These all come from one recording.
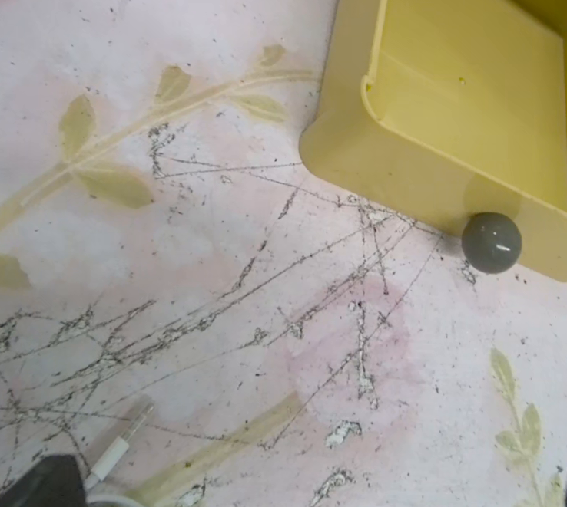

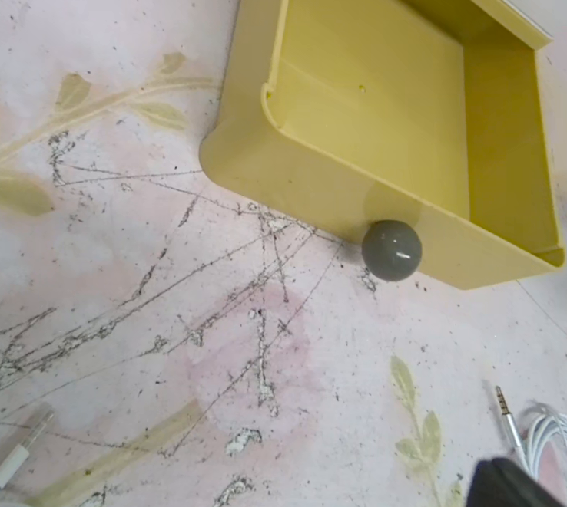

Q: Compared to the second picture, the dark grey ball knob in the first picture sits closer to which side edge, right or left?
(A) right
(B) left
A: A
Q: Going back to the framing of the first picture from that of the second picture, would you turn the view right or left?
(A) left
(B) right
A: A
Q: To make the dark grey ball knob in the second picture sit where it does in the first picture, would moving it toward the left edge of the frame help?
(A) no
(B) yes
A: A
